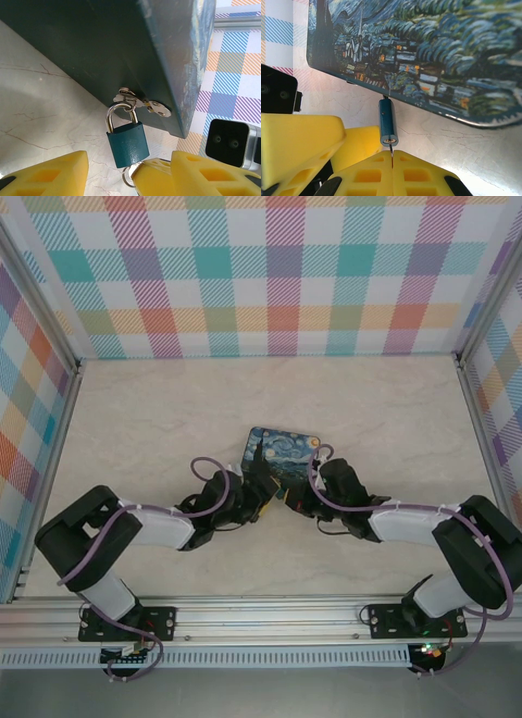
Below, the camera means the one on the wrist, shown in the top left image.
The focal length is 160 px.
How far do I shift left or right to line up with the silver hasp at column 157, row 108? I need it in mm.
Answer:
17 mm right
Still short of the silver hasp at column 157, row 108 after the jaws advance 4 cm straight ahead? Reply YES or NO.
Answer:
NO
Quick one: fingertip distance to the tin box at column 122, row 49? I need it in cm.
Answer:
approximately 6.3 cm
